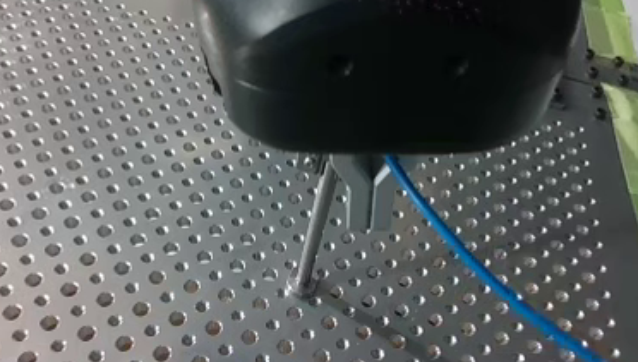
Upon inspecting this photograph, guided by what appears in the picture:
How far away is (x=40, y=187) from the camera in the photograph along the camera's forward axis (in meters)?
0.32

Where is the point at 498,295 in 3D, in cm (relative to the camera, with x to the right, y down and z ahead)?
(11.1, 7.1, 31.9)

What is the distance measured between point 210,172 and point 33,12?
21.6 cm

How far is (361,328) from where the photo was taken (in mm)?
296

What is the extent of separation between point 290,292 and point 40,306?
0.435ft

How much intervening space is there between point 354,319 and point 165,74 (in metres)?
0.24

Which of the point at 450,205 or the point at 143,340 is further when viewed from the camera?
the point at 450,205

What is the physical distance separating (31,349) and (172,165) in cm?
13.7

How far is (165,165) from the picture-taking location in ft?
1.14

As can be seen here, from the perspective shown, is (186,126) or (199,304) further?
(186,126)

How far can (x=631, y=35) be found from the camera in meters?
0.55

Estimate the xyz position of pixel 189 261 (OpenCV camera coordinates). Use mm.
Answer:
(-75, 47, 305)

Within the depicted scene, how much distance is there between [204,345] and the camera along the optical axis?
0.28m

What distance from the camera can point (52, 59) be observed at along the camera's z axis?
39.6 centimetres

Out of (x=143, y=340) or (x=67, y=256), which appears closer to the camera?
(x=143, y=340)

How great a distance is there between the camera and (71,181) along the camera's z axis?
0.33m

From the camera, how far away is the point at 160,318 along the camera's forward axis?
281mm
